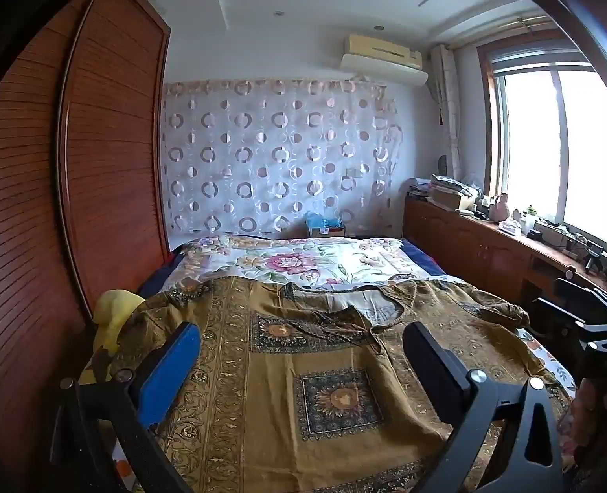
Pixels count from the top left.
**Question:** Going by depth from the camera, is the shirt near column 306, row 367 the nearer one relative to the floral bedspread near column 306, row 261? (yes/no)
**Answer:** yes

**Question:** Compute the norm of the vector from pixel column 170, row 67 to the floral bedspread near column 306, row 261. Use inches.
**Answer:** roughly 85.6 inches

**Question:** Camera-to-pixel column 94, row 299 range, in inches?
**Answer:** roughly 22.1 inches

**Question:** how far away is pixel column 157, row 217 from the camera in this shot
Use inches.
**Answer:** roughly 44.1 inches

